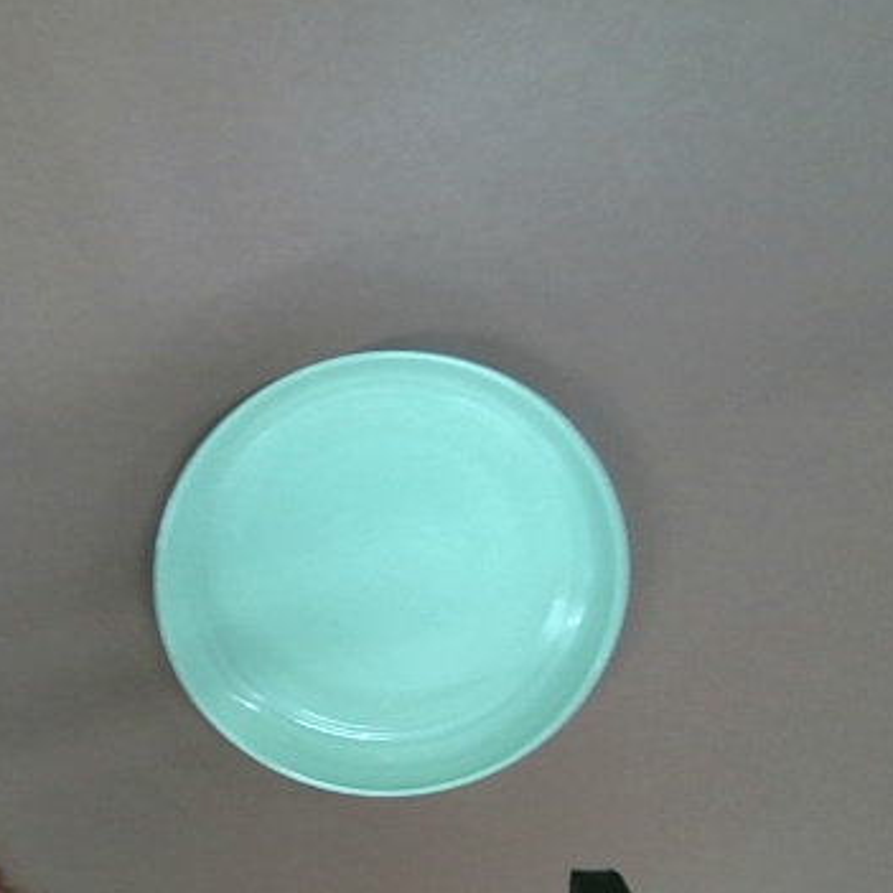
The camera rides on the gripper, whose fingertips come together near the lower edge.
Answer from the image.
How far apart sideways are the gripper tips and the green plate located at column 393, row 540, and in what direction in meters? Answer: That's 0.035 m to the right.
How far in front of the end effector tip, along its axis, is the green plate in meters? Answer: 0.274 m forward.
Looking at the wrist camera feed, what's the up/down separation between the green plate and the gripper's pointing line in meters? Answer: Go 0.025 m up.
